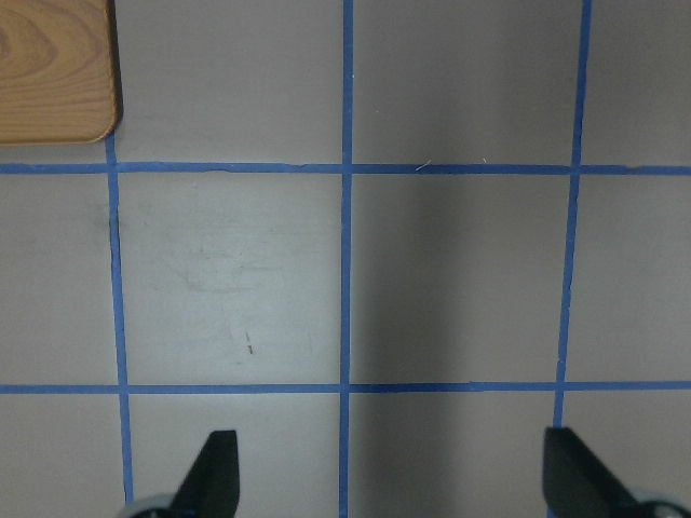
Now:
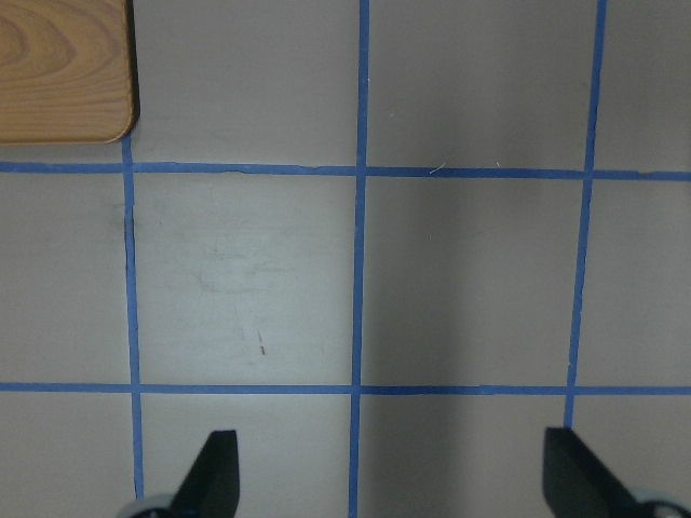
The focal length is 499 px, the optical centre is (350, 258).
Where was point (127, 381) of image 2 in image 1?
[115, 382]
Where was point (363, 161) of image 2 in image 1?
[348, 158]
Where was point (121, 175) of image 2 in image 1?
[105, 175]
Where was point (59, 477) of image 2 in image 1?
[48, 479]
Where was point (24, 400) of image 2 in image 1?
[11, 403]
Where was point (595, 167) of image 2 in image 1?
[582, 162]
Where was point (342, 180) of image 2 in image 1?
[328, 178]
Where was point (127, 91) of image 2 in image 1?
[110, 90]
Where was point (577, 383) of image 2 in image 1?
[566, 379]
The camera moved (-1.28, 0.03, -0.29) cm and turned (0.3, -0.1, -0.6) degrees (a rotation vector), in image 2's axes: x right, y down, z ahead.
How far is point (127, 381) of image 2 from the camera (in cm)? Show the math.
Match in image 1: (115, 382)
Lens distortion: small
Without the rotation = (115, 382) rotated by (-0.3, 0.1, 0.6) degrees = (114, 382)
Shift in x = 114 - 127 = -13 px
Pixels from centre = 114 - 350 = -236 px
Depth = (focal length * move right - pixels from centre * move ahead) / shift = (499 * (-1.28) - (-236) * (-0.29)) / (-13) = (-638.72 - 68.44) / (-13) = -707.16 / (-13) = 54.4 cm
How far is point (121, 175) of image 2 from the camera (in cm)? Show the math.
Match in image 1: (105, 175)
Lens distortion: small
Without the rotation = (105, 175) rotated by (-0.3, 0.1, 0.6) degrees = (107, 175)
Shift in x = 107 - 121 = -14 px
Pixels from centre = 107 - 350 = -243 px
Depth = (focal length * move right - pixels from centre * move ahead) / shift = (499 * (-1.28) - (-243) * (-0.29)) / (-14) = (-638.72 - 70.47) / (-14) = -709.19 / (-14) = 50.7 cm
